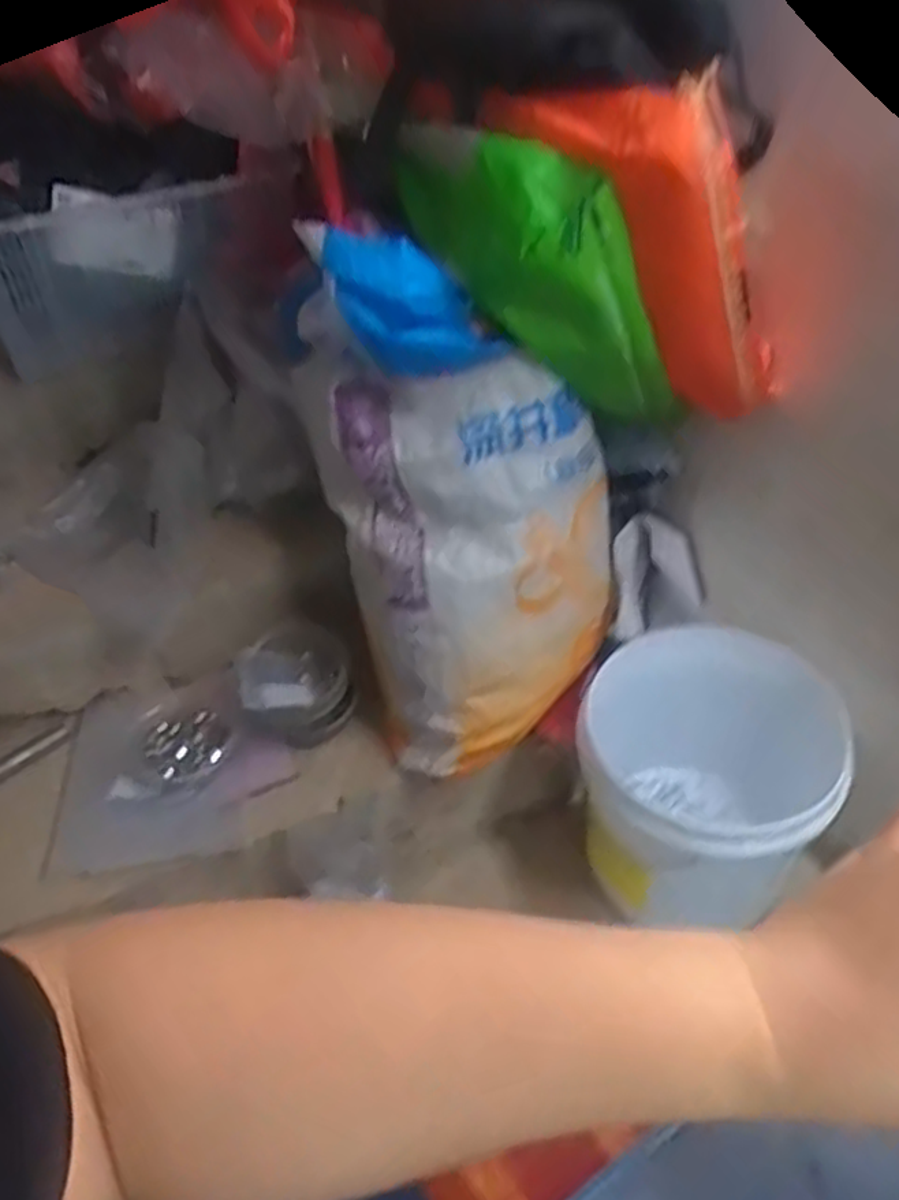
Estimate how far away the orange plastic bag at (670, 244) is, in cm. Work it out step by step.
Edges: (650, 87), (710, 413)
Physical size ≈ 28.1 cm
Size in the image = √((710 - 650)² + (413 - 87)²) = 331 px
Focal length ≈ 900 px
Distance = focal length · physical size / size in the image = 900 · 28.1 / 331 = 76.4 cm
